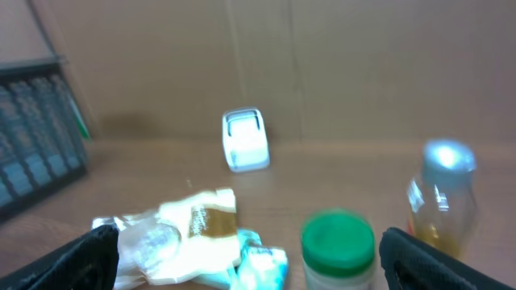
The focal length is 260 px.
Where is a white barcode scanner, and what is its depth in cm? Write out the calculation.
Location: (244, 137)
Edges: (222, 143), (265, 135)
Size in pixels = √((265 − 222)² + (143 − 135)²) = 44 px
Real size ≈ 9.1 cm
Depth = focal length × real size ÷ size in pixels = 260 × 9.1 ÷ 44 = 53.8 cm
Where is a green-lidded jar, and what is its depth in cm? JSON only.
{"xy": [337, 236], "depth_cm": 23.4}
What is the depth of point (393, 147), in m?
0.540
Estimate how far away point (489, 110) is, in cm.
47.6
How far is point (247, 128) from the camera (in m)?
0.569
